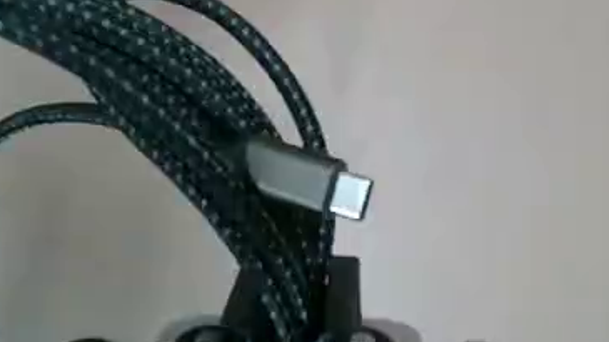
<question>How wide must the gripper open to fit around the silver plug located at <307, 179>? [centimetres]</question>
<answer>About 1.0cm.</answer>
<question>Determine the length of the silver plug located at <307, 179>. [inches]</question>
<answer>About 1.0in.</answer>
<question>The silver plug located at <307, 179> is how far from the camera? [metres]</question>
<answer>About 0.122m.</answer>
